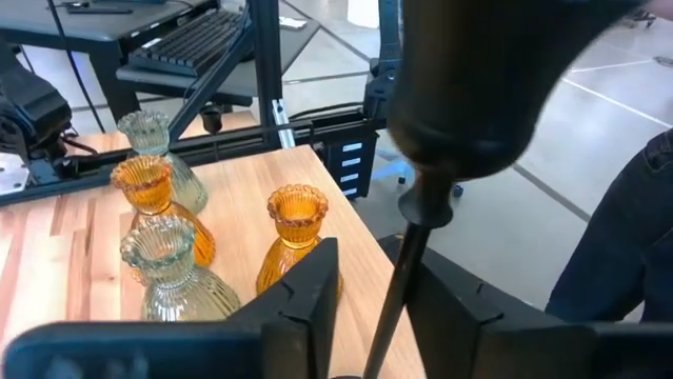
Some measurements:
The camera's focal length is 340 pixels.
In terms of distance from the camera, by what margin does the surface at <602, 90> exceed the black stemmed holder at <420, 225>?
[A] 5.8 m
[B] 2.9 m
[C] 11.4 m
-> [B] 2.9 m
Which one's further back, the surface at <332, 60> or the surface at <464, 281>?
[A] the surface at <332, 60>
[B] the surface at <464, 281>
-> [A] the surface at <332, 60>
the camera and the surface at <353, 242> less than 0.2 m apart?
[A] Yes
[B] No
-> [B] No
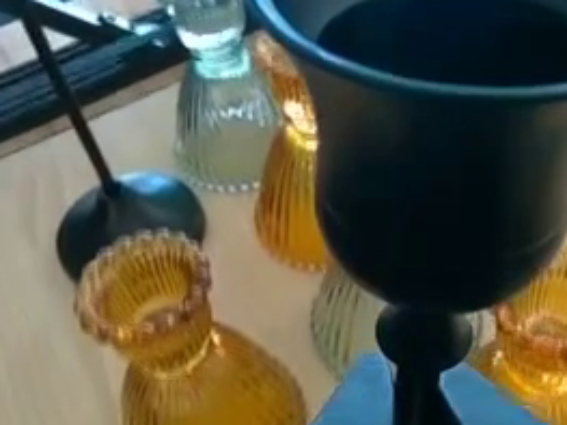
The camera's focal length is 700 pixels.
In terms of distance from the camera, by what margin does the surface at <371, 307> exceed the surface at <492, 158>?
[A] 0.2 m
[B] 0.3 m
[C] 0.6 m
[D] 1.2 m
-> [A] 0.2 m
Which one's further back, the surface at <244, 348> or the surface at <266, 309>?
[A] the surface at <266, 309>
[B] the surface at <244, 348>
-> [A] the surface at <266, 309>
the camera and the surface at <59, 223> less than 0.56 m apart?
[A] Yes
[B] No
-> [A] Yes
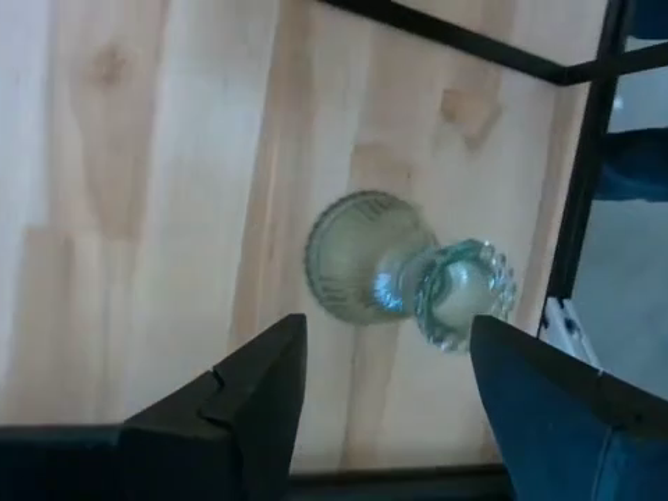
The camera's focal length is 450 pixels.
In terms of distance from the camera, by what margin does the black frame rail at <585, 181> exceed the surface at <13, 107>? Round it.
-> 0.1 m
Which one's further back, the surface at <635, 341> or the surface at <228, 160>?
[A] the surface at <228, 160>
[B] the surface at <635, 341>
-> [B] the surface at <635, 341>
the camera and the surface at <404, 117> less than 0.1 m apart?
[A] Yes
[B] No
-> [B] No
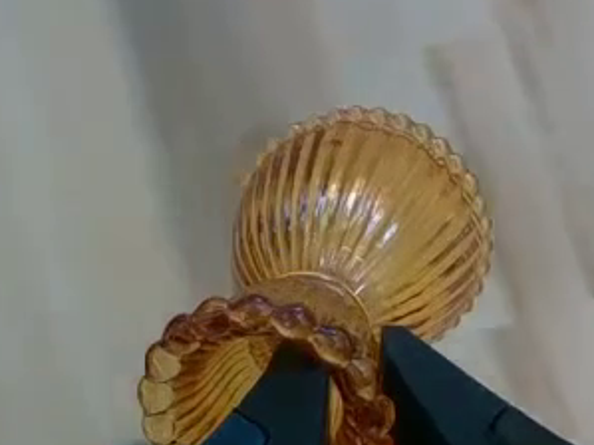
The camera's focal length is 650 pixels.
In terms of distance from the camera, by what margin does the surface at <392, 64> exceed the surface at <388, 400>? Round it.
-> 0.3 m
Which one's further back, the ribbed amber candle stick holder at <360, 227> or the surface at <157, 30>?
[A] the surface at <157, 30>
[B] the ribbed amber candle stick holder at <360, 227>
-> [A] the surface at <157, 30>
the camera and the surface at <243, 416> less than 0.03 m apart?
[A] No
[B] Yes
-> [A] No
